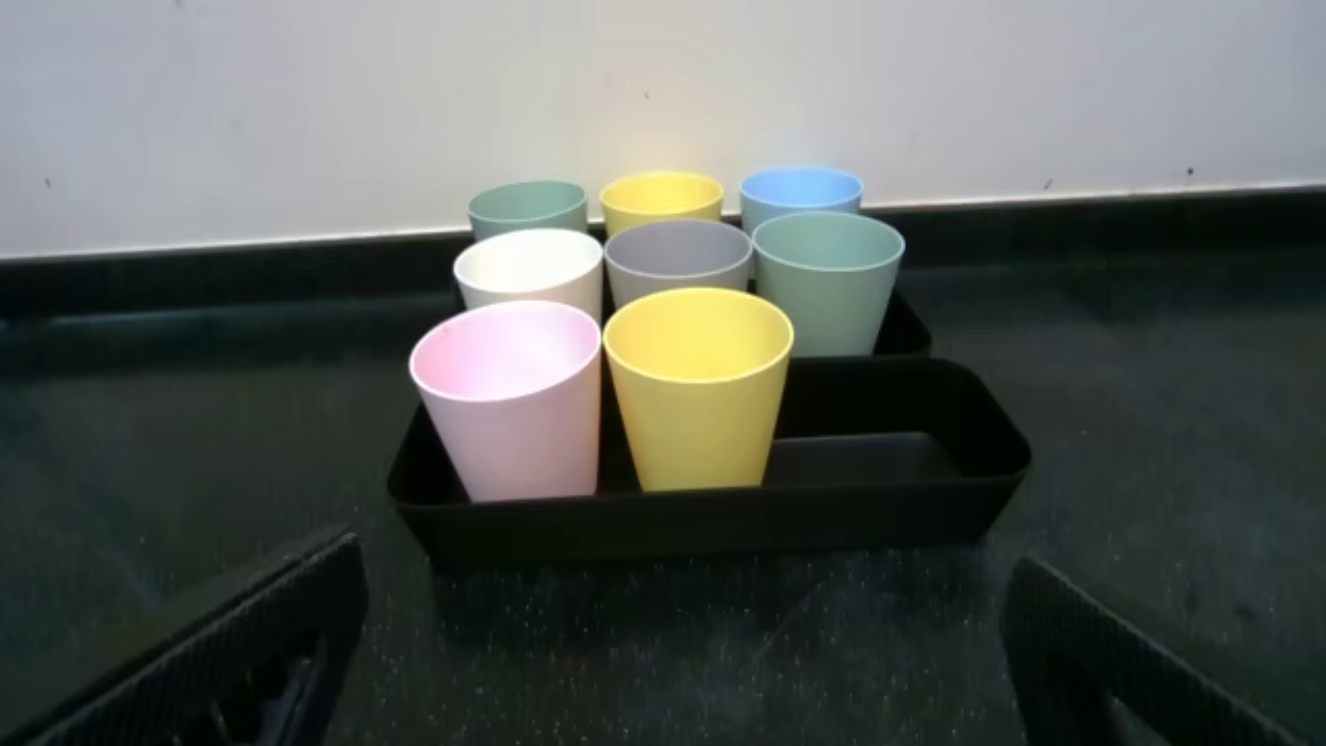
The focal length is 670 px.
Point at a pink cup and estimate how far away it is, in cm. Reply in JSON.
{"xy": [504, 361], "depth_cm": 31.1}
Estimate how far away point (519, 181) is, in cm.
50.9
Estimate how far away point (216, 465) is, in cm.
37.2
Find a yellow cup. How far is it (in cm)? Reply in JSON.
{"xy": [697, 340], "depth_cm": 31.8}
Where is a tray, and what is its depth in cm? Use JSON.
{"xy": [900, 458], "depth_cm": 33.9}
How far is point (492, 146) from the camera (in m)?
0.49
